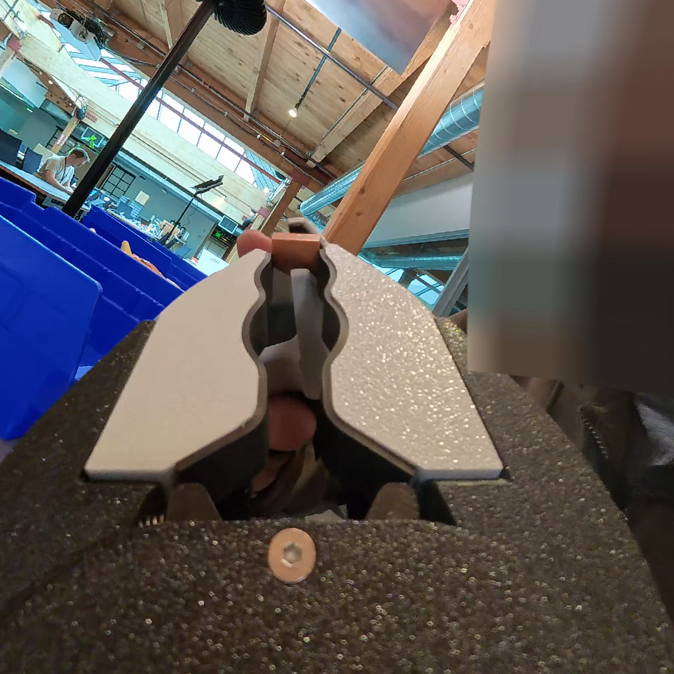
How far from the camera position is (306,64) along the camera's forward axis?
405.7 cm

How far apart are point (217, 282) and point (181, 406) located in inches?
1.63

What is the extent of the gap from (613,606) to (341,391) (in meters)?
0.045

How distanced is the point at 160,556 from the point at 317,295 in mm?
90

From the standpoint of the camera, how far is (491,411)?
0.258 ft

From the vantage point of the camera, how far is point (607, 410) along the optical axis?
0.870 ft

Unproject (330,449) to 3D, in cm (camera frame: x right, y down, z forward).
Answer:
(-0.2, 2.0, 7.7)

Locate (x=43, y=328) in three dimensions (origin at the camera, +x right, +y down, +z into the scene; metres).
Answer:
(-0.163, -0.005, 0.206)

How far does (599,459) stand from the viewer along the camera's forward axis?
0.852 feet

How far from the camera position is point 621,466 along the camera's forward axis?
253mm

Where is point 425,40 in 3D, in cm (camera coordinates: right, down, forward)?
(55.3, -189.0, 238.3)

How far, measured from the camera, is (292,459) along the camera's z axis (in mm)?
218

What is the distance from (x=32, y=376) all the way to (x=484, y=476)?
23.7cm

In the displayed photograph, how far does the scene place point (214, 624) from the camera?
0.048 metres

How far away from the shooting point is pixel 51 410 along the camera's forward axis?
7.1cm

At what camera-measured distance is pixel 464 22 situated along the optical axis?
1.860 meters

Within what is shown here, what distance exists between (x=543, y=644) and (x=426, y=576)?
12mm
